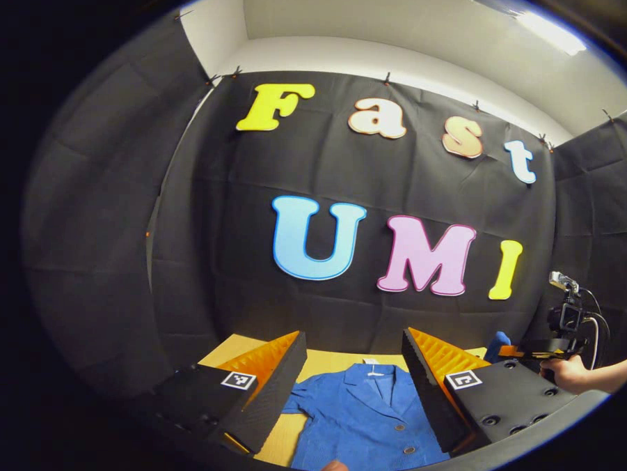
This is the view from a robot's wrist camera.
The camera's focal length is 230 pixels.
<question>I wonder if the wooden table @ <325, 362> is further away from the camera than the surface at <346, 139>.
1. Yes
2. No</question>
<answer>2.</answer>
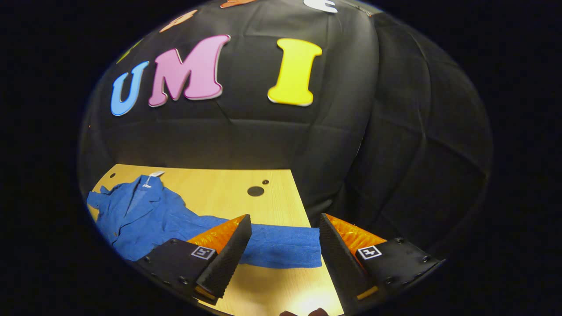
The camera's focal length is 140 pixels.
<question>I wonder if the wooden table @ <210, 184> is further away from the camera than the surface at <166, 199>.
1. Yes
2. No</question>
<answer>1.</answer>
